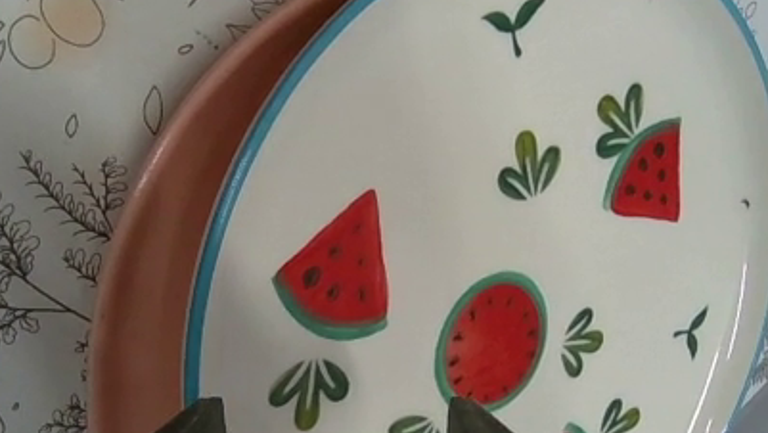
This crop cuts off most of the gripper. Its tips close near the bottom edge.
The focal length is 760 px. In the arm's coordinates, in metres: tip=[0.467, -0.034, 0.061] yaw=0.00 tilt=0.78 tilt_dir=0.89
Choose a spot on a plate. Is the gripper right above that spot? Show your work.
Plate: pixel (502, 194)
Going straight down, the gripper lands at: (272, 373)
Gap right in the picture ≈ 0.068 m
Gap up in the picture ≈ 0.036 m
Picture right, in the arm's axes = (cos(yaw), sin(yaw)) = (cos(0.00), sin(0.00)) = (1.000, 0.000)
Picture up, in the arm's axes = (-sin(yaw), cos(yaw)) = (0.000, 1.000)
Move = gap right * picture right + gap up * picture up = 0.068 * (1.000, 0.000) + 0.036 * (0.000, 1.000) = (0.068, 0.036) m
Goal = tip + move = (0.467, -0.034) + (0.068, 0.036) = (0.535, 0.002) m
Distance to move = sqrt(0.068^2 + 0.036^2) = 0.077 m
Lined up (within 0.02 m)? 0.077 >= 0.02, so no
